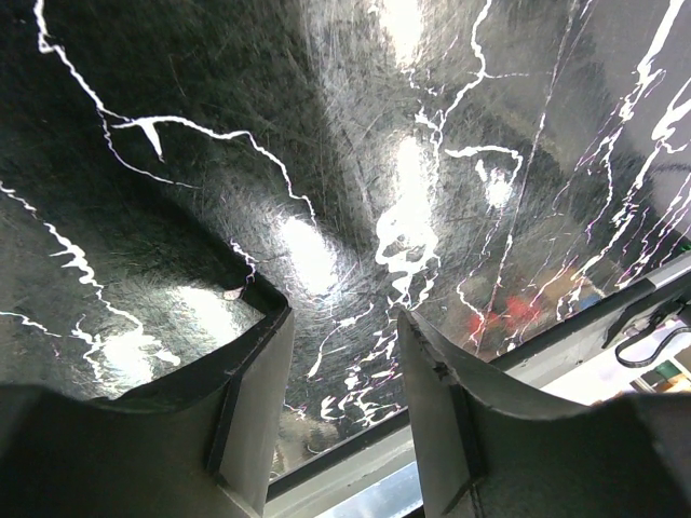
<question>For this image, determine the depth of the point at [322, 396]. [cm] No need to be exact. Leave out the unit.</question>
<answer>22</answer>
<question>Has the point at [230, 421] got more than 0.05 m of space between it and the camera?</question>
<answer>Yep</answer>
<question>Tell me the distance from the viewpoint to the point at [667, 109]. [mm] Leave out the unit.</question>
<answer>165</answer>
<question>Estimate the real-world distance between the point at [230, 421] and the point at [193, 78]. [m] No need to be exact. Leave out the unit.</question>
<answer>0.07</answer>
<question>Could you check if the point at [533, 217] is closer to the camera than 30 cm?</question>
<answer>Yep</answer>
